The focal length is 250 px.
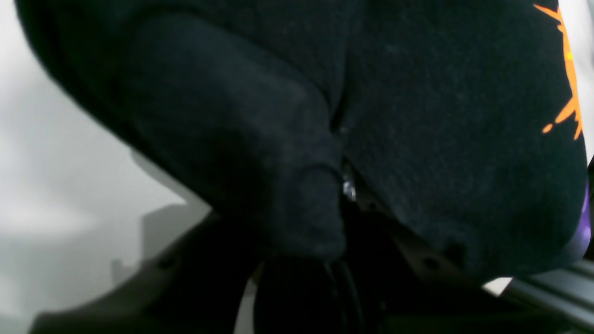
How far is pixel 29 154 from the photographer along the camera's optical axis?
8.0 centimetres

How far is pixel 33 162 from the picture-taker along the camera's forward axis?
81mm

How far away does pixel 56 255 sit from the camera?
89 millimetres

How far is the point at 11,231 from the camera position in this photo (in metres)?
0.08

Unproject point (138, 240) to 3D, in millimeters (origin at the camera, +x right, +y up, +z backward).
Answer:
(-63, -27, -97)

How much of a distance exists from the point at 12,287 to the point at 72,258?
21 mm

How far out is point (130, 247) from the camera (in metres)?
0.10

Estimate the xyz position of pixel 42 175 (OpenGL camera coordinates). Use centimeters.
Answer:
(-8.7, -0.2, -8.3)

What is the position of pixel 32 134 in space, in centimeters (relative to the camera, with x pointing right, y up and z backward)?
(-8.6, 1.1, -7.9)

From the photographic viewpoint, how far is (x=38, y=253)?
0.286ft

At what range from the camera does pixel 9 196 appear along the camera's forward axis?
0.263ft

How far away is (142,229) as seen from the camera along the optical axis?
0.10 metres

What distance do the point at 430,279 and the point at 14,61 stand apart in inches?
5.12

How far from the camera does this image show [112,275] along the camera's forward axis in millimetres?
96
